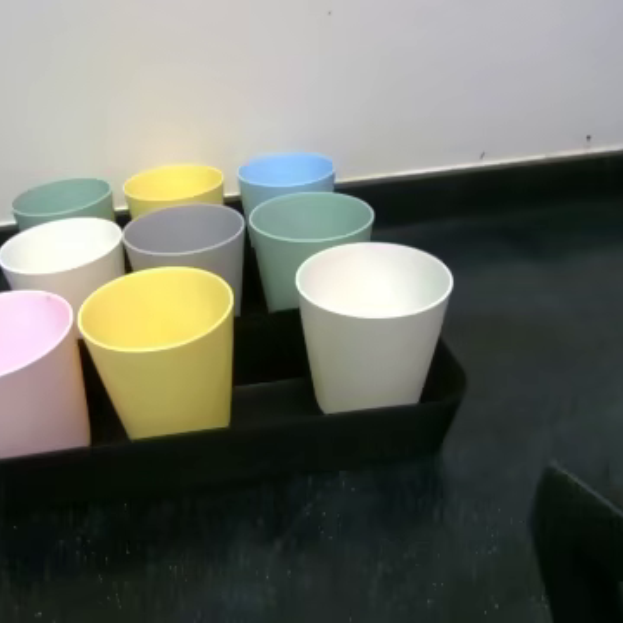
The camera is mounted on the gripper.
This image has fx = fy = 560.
Please say whether the black tray seen at [281, 440] appears left or right of the yellow cup seen at [158, 314] in the photo.
Options: left | right
right
Please say whether the yellow cup seen at [158, 314] is too wide for gripper fingers that open to 1 inch.
Options: Yes | No
Yes
Starting from the black tray seen at [281, 440], which way in the image do you go to reach the yellow cup seen at [158, 314]: up or down?
Options: down | up
up
